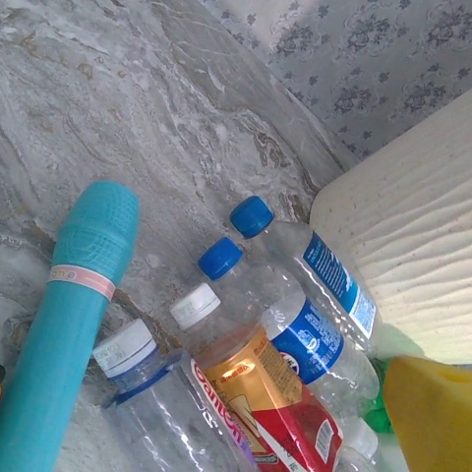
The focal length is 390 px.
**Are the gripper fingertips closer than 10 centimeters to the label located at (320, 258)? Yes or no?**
No

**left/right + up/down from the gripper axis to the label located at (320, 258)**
Right: 10.2 centimeters / down: 7.2 centimeters

